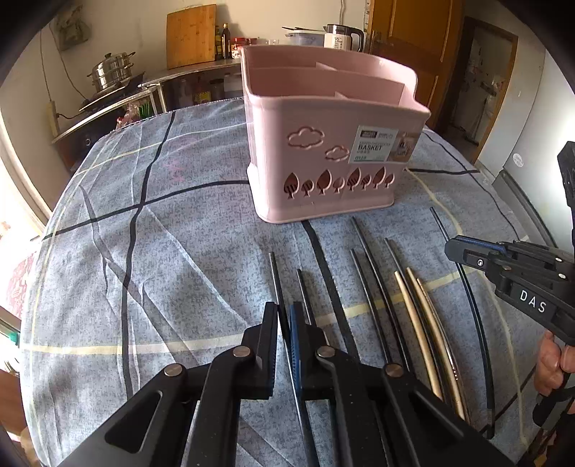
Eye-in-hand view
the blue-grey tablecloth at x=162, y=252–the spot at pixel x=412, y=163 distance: 0.327 meters
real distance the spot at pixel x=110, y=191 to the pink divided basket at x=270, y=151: 0.232 meters
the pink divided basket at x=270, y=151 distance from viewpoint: 0.139 meters
